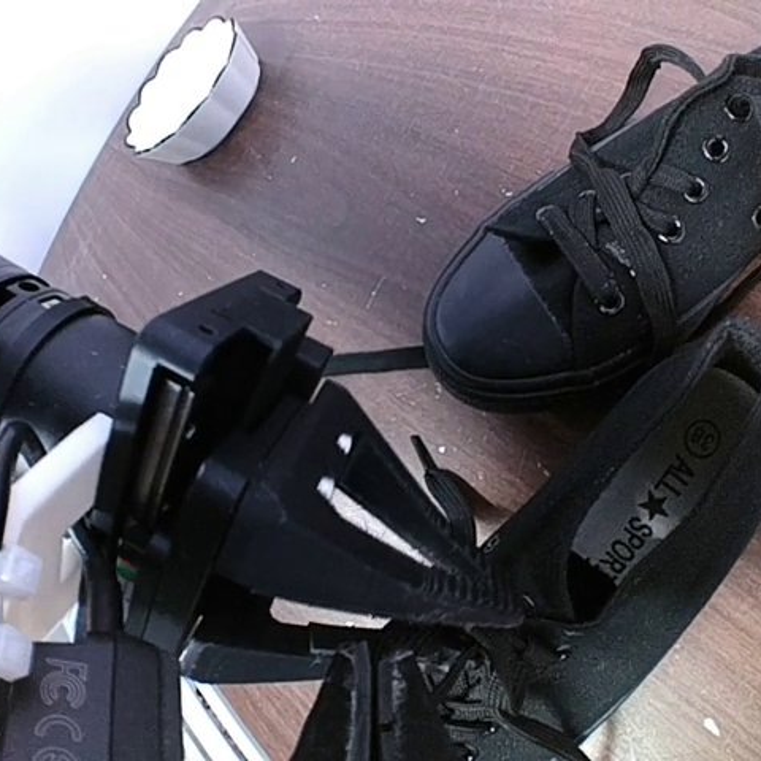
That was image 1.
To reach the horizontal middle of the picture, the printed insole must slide left.
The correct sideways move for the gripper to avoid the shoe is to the left.
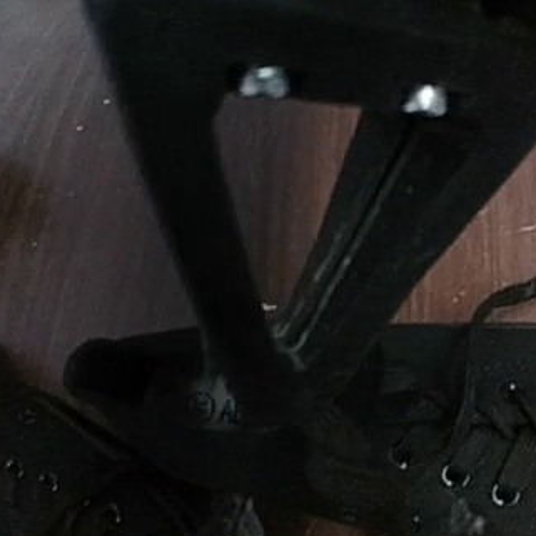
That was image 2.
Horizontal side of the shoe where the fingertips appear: right
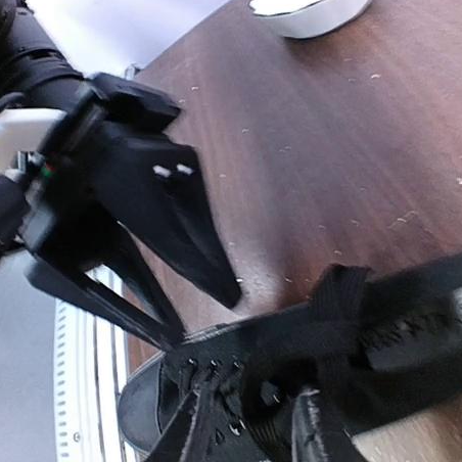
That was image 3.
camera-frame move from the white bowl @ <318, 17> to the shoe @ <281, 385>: 0.056 meters to the left, 0.245 meters down and 0.182 meters back
